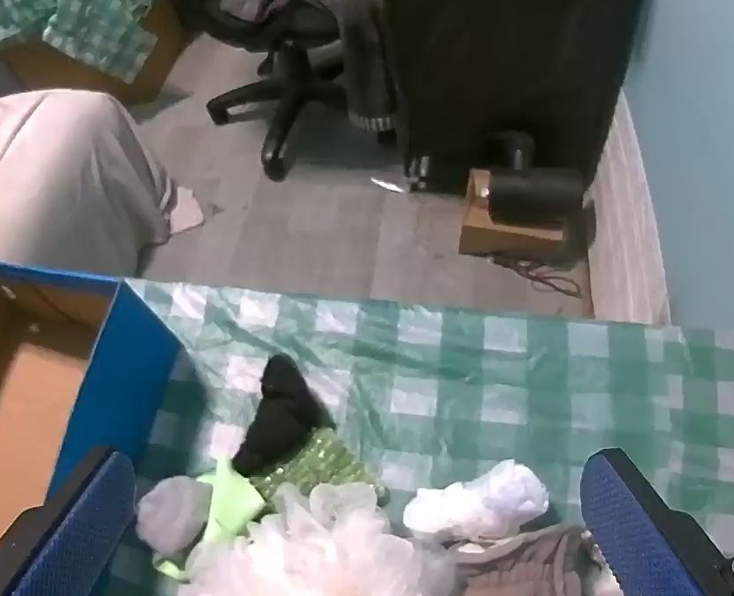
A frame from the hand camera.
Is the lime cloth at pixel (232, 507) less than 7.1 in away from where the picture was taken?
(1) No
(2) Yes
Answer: 1
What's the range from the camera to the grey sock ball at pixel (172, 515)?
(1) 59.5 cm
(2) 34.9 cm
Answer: 2
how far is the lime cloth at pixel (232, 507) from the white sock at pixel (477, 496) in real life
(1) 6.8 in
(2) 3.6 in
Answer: 1
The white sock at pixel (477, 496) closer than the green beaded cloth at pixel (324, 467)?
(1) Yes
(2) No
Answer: 1
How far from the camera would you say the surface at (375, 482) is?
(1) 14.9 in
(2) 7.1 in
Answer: 1
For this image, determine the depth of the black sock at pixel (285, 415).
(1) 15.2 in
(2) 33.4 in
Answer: 1
